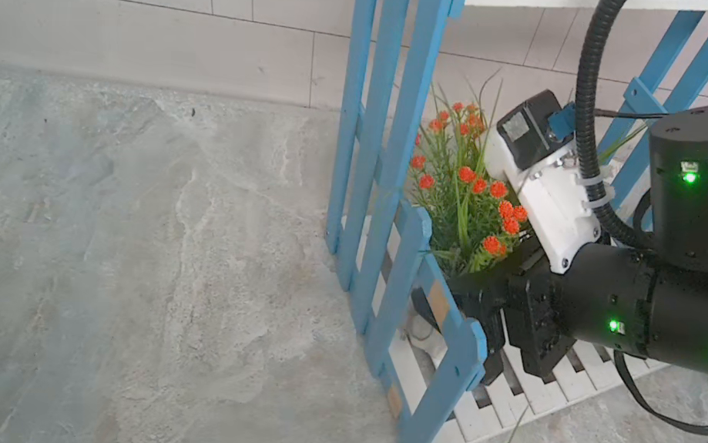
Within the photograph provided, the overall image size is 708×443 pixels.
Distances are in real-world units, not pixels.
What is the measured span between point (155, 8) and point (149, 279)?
252mm

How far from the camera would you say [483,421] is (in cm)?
36.8

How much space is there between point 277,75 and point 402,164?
1.085 ft

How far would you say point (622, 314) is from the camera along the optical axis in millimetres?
221

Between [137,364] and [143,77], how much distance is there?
0.308 meters

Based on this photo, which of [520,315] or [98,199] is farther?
[98,199]

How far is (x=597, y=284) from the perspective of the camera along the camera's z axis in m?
0.234

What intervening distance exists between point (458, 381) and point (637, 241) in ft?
0.369

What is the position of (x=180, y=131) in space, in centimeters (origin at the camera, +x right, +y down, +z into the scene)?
(-15.7, -7.9, 53.3)

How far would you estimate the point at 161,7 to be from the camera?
0.535 m

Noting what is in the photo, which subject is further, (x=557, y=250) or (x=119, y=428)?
(x=119, y=428)

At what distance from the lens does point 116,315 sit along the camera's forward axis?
1.353ft

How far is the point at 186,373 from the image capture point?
15.31 inches

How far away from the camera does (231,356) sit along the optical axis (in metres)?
0.400

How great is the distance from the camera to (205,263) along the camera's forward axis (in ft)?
1.464

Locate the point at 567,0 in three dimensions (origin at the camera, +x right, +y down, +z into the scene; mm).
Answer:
(95, -91, 216)

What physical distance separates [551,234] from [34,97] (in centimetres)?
49.2

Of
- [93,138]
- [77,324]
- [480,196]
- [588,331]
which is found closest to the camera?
[588,331]

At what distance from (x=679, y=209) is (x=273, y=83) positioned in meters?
0.475

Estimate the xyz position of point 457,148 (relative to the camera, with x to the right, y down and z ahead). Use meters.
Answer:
(0.070, -0.044, 0.335)

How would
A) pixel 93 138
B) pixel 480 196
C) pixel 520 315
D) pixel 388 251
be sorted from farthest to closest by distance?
pixel 93 138 → pixel 388 251 → pixel 480 196 → pixel 520 315

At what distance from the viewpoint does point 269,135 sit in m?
0.544

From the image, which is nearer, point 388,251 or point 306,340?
point 388,251
